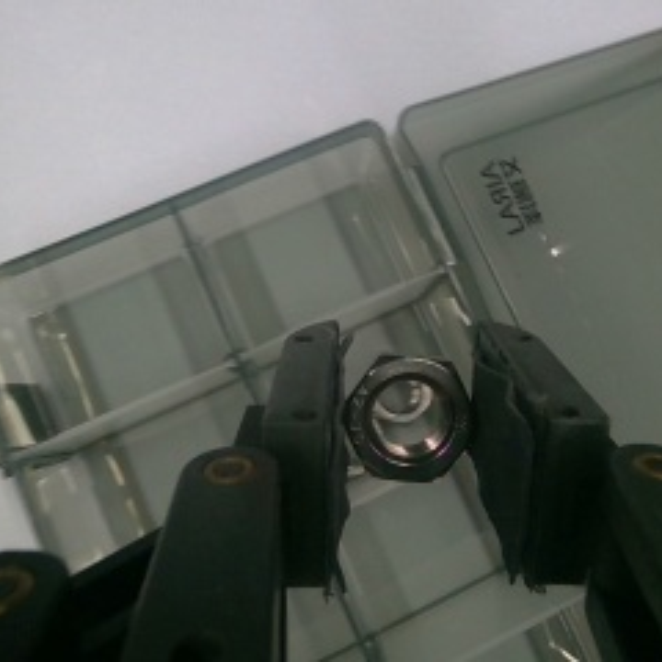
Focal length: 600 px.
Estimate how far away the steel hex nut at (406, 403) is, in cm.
8.4
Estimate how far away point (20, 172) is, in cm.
20.7
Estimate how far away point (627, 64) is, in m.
0.220
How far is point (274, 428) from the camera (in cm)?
7.3
